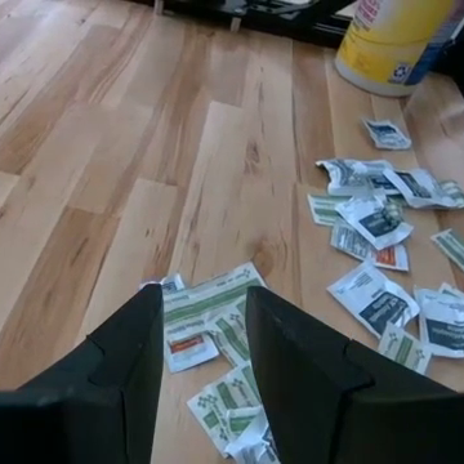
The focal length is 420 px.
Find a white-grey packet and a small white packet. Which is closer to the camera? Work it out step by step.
White-grey packet: pixel (388, 135), depth ≈ 43.7 cm
Small white packet: pixel (370, 295), depth ≈ 29.8 cm
Depths: 29.8 < 43.7
Closer to the camera: small white packet
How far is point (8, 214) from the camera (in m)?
0.303
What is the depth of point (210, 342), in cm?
25.8
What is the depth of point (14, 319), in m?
0.252
